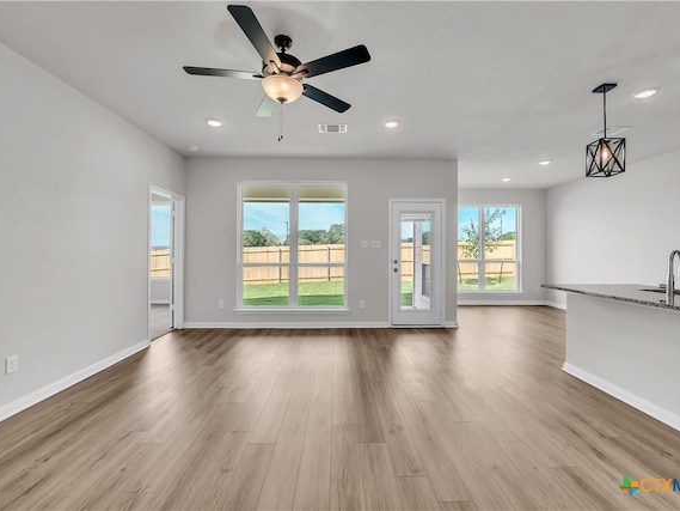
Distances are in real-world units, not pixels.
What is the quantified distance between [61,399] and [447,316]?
508cm

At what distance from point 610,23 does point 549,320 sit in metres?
5.39

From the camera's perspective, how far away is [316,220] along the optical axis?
5.84 m

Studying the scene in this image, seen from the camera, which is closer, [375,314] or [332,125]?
[332,125]

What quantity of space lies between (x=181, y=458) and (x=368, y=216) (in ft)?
14.3

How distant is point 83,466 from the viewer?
199 centimetres

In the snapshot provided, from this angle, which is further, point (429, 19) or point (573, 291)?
point (573, 291)

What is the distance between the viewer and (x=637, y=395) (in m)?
2.79

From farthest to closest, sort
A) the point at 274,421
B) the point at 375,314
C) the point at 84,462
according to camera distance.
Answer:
the point at 375,314 → the point at 274,421 → the point at 84,462

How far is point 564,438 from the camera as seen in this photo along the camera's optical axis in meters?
2.30

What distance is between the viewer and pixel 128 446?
218 centimetres

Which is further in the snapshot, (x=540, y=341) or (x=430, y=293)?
(x=430, y=293)

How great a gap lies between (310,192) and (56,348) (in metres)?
3.93

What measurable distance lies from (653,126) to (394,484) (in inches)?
199

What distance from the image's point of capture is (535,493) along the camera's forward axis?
5.81ft

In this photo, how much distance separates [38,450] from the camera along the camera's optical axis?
2151 millimetres

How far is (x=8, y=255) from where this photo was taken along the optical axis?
2598 millimetres

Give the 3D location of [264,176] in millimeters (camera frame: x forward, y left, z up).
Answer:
(5704, 1257, 1318)

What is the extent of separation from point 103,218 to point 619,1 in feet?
15.4

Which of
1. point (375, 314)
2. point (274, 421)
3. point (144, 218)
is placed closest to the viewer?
point (274, 421)

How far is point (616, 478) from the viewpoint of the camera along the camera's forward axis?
1899 millimetres

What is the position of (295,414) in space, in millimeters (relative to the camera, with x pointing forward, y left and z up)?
(2635, 341, -1225)

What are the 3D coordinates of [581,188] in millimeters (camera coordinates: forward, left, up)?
(7206, -5070, 1407)
